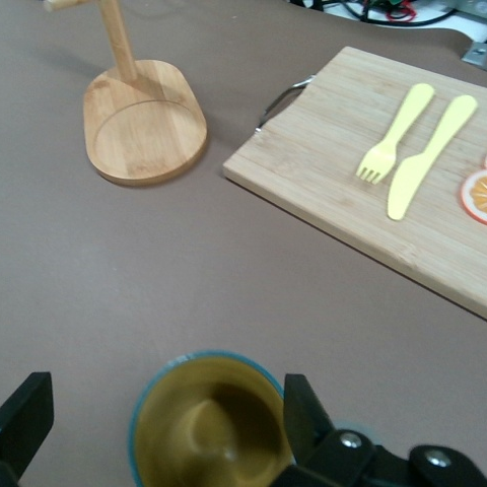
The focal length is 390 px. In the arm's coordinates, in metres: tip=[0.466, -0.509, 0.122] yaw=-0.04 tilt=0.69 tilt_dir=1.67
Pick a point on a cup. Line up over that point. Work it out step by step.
Cup: pixel (211, 427)
Where the gripper would land: (202, 442)
Error right in the picture ≈ 0.007 m
Error up in the picture ≈ 0.009 m
Picture right, in the arm's axes = (cos(yaw), sin(yaw)) = (cos(-0.04), sin(-0.04)) = (0.999, -0.040)
Picture up, in the arm's axes = (-sin(yaw), cos(yaw)) = (0.040, 0.999)
Move = error right × picture right + error up × picture up = 0.007 × (0.999, -0.040) + 0.009 × (0.040, 0.999) = (0.007, 0.009) m
Goal = tip + move = (0.466, -0.509) + (0.007, 0.009) = (0.473, -0.500) m
Length of the move = √(0.007² + 0.009²) = 0.011 m
Lined up to begin with (within 0.02 m)? 0.011 < 0.02, so yes
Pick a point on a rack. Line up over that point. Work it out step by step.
Rack: pixel (144, 122)
Where the gripper would land: (202, 442)
Error right in the picture ≈ -0.056 m
Error up in the picture ≈ 0.335 m
Picture right, in the arm's axes = (cos(yaw), sin(yaw)) = (cos(-0.04), sin(-0.04)) = (0.999, -0.040)
Picture up, in the arm's axes = (-sin(yaw), cos(yaw)) = (0.040, 0.999)
Move = error right × picture right + error up × picture up = -0.056 × (0.999, -0.040) + 0.335 × (0.040, 0.999) = (-0.043, 0.337) m
Goal = tip + move = (0.466, -0.509) + (-0.043, 0.337) = (0.423, -0.172) m
Length of the move = √((-0.043)² + 0.337²) = 0.340 m
Lined up to begin with (within 0.02 m)? 0.340 ≥ 0.02, so no
